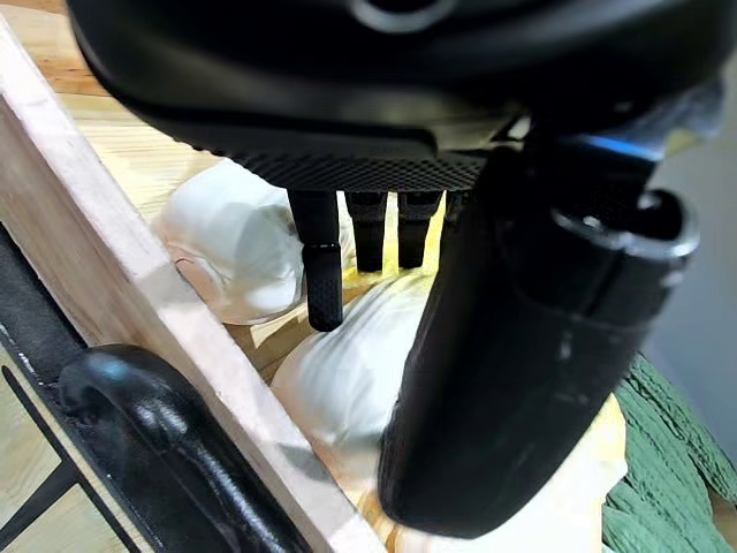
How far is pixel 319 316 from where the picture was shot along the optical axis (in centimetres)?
14.5

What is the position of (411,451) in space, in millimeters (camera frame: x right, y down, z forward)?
(5, 32, 69)

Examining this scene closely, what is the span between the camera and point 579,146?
0.157 ft

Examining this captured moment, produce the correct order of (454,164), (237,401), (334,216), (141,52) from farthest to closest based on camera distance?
(334,216), (237,401), (454,164), (141,52)

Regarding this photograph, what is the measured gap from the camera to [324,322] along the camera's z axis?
0.146 meters

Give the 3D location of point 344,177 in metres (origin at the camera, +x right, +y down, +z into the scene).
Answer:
(-0.009, -0.024, 0.076)

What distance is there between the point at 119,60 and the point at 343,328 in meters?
0.117

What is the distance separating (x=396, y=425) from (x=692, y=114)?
0.233ft

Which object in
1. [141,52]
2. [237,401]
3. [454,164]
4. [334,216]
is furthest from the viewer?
[334,216]

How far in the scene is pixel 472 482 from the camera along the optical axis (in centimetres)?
6.7

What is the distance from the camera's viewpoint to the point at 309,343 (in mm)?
148

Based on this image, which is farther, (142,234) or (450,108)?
(142,234)

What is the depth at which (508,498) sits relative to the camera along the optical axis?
6.8 centimetres

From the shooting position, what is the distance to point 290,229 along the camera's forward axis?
140 millimetres

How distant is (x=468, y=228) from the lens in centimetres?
5.6

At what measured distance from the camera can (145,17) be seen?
1.59 inches

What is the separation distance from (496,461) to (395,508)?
0.092ft

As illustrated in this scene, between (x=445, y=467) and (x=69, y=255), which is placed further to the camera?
(x=69, y=255)

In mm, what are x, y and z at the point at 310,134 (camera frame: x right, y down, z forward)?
(-12, -24, 55)

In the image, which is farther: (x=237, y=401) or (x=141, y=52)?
(x=237, y=401)

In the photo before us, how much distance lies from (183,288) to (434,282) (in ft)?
0.257
